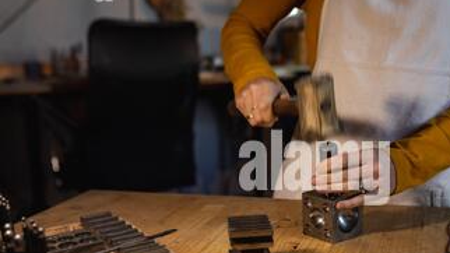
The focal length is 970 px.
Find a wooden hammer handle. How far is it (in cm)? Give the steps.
Pixel: (277, 108)
Edges: (228, 109), (298, 106)
Apparent size = √((298 - 228)² + (109 - 106)²) = 70 px
Real size ≈ 15.1 cm
Distance from the camera = focal length · real size / apparent size = 970 · 15.1 / 70 = 209.2 cm
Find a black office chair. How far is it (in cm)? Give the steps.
Pixel: (141, 105)
Edges: (136, 189), (146, 23)
Apparent size = √((146 - 136)² + (189 - 23)²) = 166 px
Real size ≈ 63.2 cm
Distance from the camera = focal length · real size / apparent size = 970 · 63.2 / 166 = 369.3 cm
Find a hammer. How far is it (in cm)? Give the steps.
Pixel: (309, 108)
Edges: (229, 102), (336, 112)
Apparent size = √((336 - 229)² + (112 - 102)²) = 107 px
Real size ≈ 21.3 cm
Distance from the camera = focal length · real size / apparent size = 970 · 21.3 / 107 = 193.1 cm
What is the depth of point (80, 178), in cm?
357.1
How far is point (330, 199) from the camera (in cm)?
193.8
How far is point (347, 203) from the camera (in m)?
1.94
